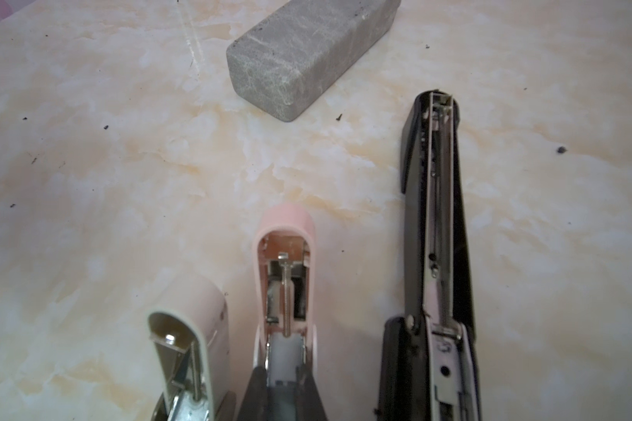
To aim directly at the grey speckled block, the end effector must shift, in its own camera frame, up.
Measured left/right from the fingertips, the grey speckled block sits 1.1 cm to the right.
Ignoring sideways offset, the grey speckled block is ahead of the fingertips along the gripper's axis by 15.3 cm.
